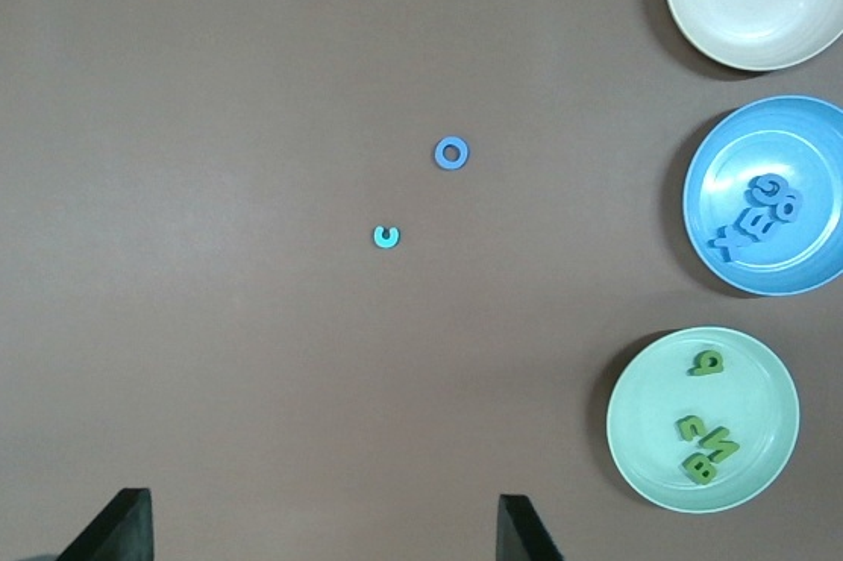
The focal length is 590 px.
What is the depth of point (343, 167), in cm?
61.3
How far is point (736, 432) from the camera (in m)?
0.622
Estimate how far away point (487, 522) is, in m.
0.645
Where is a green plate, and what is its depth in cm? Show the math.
Location: (702, 411)
Edges: (608, 419), (798, 419)
Apparent span = 798 - 608 = 190 px
Physical span: about 19.3 cm
Depth = focal length * physical span / apparent span = 590 * 19.3 / 190 = 59.9 cm
